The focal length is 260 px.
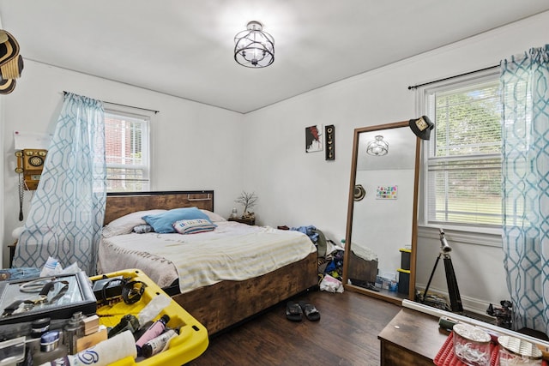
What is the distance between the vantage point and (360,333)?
209 centimetres

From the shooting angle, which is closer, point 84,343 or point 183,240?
point 84,343

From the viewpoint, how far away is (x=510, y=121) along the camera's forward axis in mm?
2160

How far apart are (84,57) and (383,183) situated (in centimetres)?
357

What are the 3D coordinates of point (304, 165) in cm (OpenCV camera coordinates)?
(46, -26, 390)

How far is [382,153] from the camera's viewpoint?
2.99 metres

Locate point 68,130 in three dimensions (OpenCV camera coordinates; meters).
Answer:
(-2.32, -0.59, 2.92)

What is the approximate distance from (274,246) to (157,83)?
2.70 meters

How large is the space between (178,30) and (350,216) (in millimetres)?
2624

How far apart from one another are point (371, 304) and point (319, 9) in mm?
2710

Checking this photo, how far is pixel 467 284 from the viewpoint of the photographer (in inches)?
97.7

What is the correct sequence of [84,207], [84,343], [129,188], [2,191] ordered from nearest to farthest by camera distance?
[84,343], [2,191], [84,207], [129,188]

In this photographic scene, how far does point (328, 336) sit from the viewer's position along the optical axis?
6.66 feet

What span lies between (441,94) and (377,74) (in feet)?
2.46

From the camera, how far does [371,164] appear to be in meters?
3.06

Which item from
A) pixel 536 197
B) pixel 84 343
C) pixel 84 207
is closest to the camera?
pixel 84 343

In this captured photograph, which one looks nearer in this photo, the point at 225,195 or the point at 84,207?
the point at 84,207

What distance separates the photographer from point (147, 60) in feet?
9.37

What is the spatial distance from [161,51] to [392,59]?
2.48 metres

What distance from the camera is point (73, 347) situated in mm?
602

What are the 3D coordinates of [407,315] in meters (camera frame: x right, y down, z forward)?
(0.83, 0.82, 1.61)

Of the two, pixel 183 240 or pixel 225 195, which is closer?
pixel 183 240

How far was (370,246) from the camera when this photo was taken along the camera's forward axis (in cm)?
297
